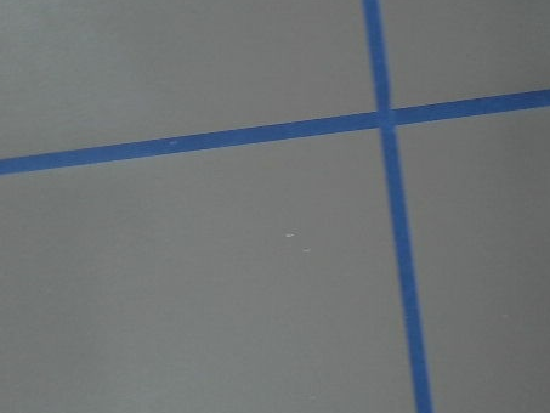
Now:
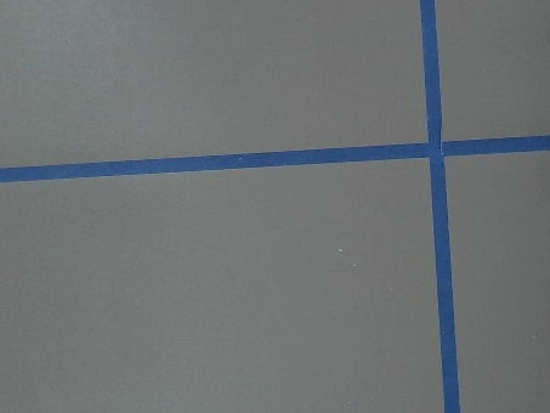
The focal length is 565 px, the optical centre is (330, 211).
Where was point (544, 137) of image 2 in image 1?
[503, 97]
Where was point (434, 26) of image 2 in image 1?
out of view
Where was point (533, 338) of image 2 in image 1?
[502, 316]
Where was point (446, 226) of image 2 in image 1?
[401, 202]
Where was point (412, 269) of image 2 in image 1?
[367, 251]
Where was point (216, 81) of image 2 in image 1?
[140, 59]
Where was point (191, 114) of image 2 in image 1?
[115, 98]
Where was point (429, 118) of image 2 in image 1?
[376, 84]
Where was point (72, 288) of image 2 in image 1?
[4, 296]
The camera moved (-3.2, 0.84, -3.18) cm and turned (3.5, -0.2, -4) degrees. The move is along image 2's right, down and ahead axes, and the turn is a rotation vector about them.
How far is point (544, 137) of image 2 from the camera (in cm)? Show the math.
In image 1: (503, 97)
Lens distortion: small
Corrected for the turn = (503, 97) rotated by (-3.5, 0.2, 4) degrees = (510, 145)
Disparity in x = 510 - 544 = -34 px
Pixels from centre = 510 - 330 = 180 px
Depth = (focal length × move right - pixels from centre × move ahead) / disparity = (565 × (-3.2) - 180 × (-3.18)) / (-34) = (-1808 - (-572.4)) / (-34) = -1235.6 / (-34) = 36.3 cm
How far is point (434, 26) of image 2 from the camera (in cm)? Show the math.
In image 1: out of view, so can't triangulate
Depth by eye ≈ 37.6 cm
